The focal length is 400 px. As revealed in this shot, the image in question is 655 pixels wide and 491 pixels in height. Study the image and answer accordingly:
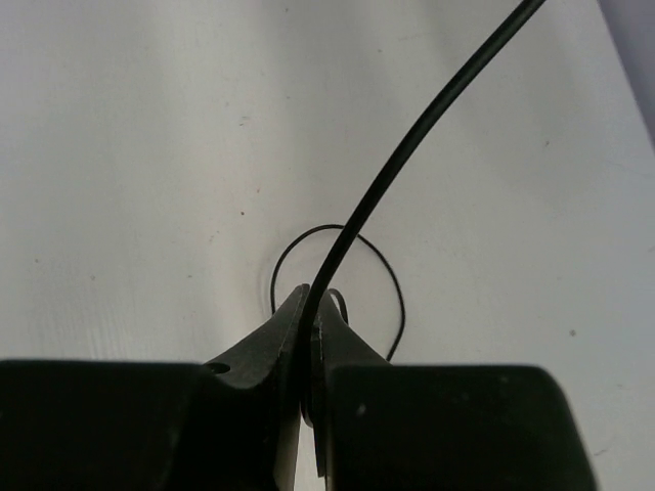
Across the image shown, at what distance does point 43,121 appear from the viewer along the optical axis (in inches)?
11.74

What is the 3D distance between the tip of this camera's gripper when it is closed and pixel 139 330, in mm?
193

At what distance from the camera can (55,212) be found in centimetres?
28.7

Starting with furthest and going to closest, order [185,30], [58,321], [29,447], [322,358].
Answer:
[185,30]
[58,321]
[322,358]
[29,447]

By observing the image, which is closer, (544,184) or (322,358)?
(322,358)

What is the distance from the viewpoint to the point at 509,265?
0.393 meters

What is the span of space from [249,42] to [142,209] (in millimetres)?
183

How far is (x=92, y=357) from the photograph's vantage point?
0.901 feet

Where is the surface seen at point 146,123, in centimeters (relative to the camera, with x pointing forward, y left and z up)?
(32.0, 14.6, 10.3)

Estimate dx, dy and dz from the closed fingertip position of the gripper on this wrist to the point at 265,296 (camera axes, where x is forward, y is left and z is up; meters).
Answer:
(0.169, 0.043, -0.019)

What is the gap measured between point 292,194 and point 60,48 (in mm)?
215

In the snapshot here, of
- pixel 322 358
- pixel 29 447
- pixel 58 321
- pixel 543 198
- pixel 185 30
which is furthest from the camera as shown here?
pixel 543 198

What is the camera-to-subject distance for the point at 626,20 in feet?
1.685

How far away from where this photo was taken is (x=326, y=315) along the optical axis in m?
0.111

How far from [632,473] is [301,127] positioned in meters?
0.455

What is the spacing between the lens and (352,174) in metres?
0.364

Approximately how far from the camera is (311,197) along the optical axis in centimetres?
34.8

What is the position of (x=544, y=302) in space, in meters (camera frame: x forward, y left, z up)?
(0.395, -0.216, -0.050)

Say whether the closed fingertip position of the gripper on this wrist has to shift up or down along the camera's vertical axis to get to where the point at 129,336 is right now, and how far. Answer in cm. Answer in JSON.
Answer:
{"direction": "down", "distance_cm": 4.4}

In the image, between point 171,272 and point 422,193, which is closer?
point 171,272

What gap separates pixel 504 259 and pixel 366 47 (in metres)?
0.252

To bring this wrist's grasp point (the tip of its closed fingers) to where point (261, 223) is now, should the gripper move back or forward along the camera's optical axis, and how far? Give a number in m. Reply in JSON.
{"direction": "forward", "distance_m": 0.181}

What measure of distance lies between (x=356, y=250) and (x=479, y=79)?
249 millimetres

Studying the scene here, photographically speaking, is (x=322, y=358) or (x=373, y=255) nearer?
(x=322, y=358)

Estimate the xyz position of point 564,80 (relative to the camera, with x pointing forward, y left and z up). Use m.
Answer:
(0.474, -0.283, 0.205)

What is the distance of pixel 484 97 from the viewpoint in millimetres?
431

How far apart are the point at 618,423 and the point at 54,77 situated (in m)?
0.590
